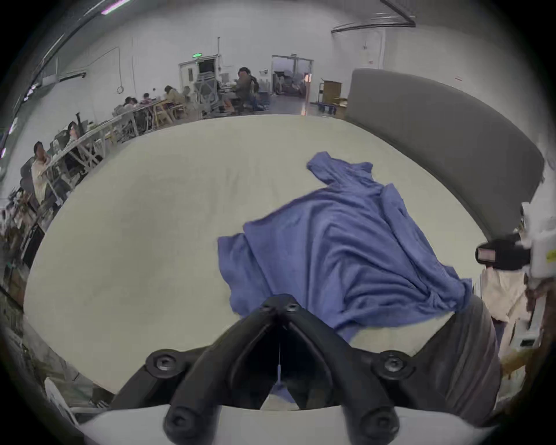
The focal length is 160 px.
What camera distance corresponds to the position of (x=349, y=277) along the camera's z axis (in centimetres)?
23.7

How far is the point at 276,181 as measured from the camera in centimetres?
41.7

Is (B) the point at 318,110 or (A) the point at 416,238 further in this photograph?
(B) the point at 318,110

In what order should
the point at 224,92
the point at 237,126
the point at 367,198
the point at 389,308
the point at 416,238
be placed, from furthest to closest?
the point at 224,92
the point at 237,126
the point at 367,198
the point at 416,238
the point at 389,308

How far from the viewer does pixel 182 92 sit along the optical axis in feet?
11.22

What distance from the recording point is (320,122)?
1.00 meters

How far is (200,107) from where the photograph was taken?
268.0cm

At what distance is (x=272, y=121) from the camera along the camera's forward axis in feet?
3.08

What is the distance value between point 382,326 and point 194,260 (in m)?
0.32

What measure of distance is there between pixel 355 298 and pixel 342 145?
0.68 metres

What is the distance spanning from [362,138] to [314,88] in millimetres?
6907

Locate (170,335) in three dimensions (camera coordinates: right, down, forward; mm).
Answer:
(-150, 157, 162)

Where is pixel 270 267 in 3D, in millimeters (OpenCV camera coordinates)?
(-12, 69, 248)

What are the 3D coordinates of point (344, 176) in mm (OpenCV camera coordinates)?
(186, -131, 428)

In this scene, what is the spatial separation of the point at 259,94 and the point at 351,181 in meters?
5.84

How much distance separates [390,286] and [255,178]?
390 millimetres

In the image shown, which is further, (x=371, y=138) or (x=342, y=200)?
(x=371, y=138)

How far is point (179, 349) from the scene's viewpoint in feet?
0.50

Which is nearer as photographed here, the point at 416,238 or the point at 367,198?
the point at 416,238

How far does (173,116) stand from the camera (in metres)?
3.49

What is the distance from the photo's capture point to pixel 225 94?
9.594 ft

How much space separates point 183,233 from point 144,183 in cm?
32.1

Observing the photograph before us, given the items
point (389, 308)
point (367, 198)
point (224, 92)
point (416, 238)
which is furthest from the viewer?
point (224, 92)
